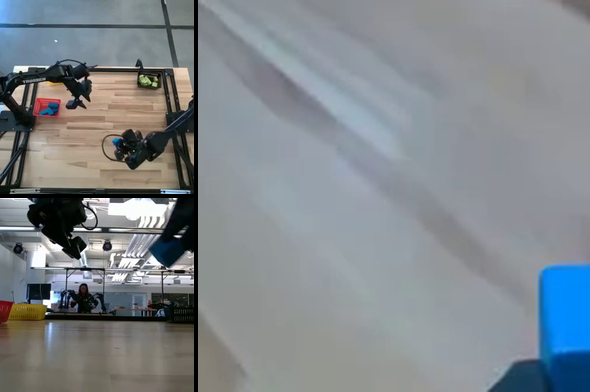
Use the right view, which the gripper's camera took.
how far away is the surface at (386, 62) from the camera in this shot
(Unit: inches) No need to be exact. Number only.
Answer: 13
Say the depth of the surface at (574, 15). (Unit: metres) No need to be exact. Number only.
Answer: 0.29
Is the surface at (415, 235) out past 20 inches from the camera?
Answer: No.
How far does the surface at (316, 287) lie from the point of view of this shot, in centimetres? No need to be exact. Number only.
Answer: 29
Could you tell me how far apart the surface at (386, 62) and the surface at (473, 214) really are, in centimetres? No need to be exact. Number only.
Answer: 9
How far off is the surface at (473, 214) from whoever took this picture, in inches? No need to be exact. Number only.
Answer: 11
